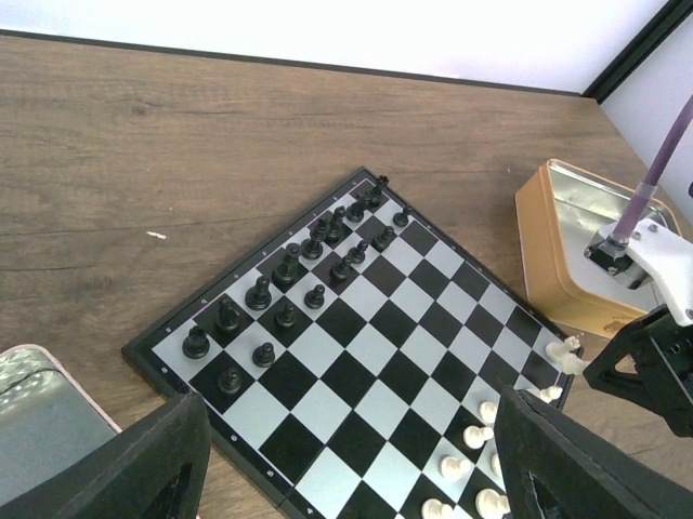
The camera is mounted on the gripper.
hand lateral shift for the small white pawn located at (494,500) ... right: 10 centimetres
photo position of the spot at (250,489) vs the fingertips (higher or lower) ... lower
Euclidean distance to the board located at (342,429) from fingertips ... 21 centimetres
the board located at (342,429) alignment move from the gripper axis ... left: 1 centimetre, down: 16 centimetres
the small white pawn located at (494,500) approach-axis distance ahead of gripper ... 12 centimetres
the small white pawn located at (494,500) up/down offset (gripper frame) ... down: 20 centimetres
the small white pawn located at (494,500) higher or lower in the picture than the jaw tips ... lower
